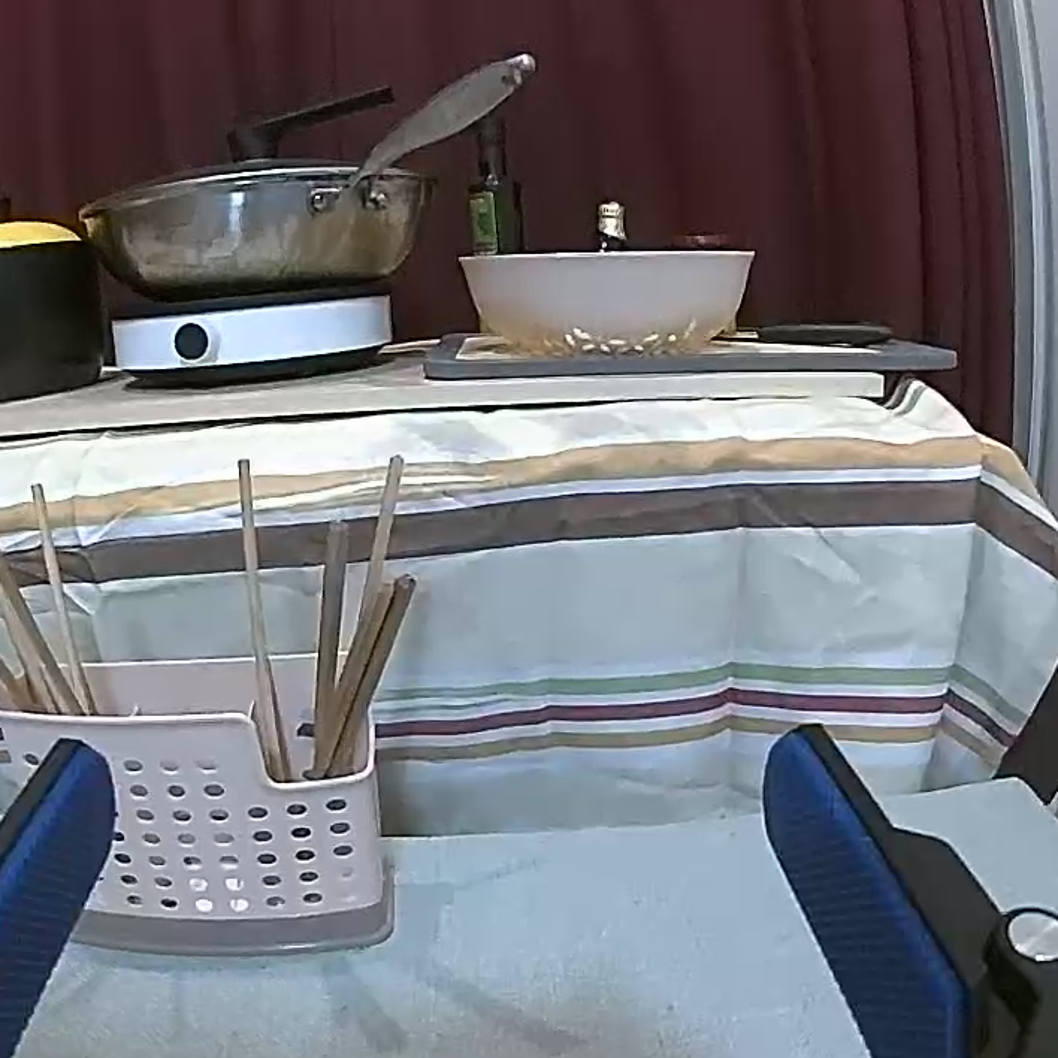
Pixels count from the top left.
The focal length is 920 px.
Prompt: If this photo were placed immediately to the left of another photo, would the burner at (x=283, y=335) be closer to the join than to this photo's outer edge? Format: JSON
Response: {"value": "no"}

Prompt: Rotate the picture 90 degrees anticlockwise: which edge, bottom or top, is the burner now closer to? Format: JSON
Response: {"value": "bottom"}

